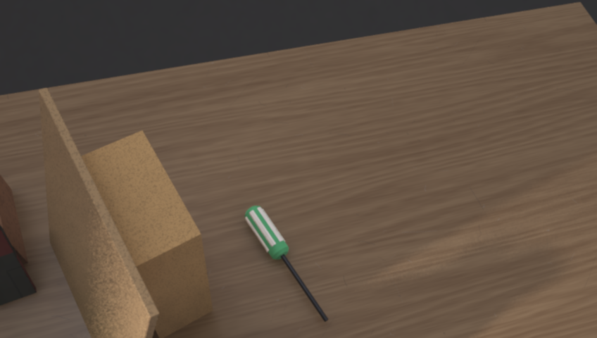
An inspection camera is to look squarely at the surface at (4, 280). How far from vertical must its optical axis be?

66 deg

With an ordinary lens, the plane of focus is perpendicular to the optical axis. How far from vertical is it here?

60 deg

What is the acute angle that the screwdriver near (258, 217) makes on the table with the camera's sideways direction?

56 deg

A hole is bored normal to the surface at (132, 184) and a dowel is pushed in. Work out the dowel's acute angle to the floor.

90 deg

